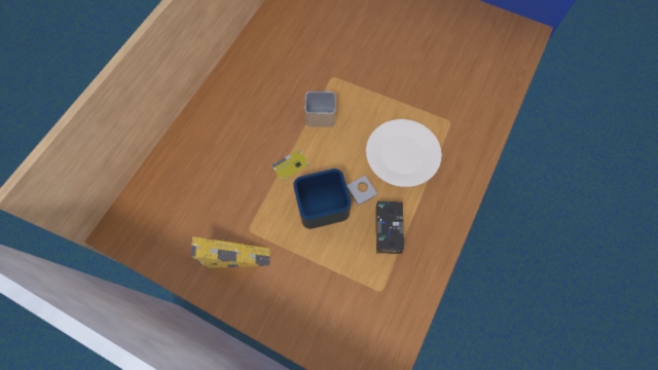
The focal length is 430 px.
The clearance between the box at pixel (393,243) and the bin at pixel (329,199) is 6.6 centimetres.
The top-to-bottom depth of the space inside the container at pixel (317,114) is 6.9 centimetres.
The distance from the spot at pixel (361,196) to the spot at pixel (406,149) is 18.6 centimetres.
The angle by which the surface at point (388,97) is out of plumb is 85°.
